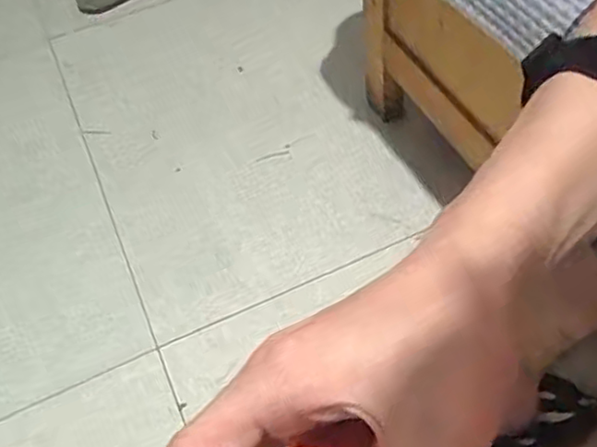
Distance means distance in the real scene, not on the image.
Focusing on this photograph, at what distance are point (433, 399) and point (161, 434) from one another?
71.9cm

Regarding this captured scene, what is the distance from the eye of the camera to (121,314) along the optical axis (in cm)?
93.8

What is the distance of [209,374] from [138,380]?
91 mm

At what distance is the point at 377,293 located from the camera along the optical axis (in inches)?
8.30

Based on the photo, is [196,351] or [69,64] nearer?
[196,351]

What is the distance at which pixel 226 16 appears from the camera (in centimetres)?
153.0

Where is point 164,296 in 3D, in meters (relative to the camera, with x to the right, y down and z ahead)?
(-0.185, 0.102, 0.923)

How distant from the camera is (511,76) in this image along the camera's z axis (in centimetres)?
86.8

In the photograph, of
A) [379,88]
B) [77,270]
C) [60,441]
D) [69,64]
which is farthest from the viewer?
[69,64]

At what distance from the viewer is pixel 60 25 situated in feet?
4.77

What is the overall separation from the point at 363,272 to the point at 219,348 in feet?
0.74

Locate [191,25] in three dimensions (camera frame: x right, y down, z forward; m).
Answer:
(-0.235, -0.436, 1.492)

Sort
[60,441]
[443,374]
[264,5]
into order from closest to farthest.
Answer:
[443,374], [60,441], [264,5]

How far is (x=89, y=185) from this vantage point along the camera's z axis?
116.6 centimetres

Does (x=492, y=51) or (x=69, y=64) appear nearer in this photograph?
(x=492, y=51)

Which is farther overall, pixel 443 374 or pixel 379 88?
pixel 379 88

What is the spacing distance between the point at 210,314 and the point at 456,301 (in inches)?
28.78

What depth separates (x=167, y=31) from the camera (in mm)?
1478

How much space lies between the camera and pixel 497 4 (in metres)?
0.62

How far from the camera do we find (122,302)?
95.6 centimetres

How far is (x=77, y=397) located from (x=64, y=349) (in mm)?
95

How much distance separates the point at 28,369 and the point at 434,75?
66.6 cm

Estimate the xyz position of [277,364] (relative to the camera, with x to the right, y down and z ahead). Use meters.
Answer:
(-0.006, 0.042, 0.195)
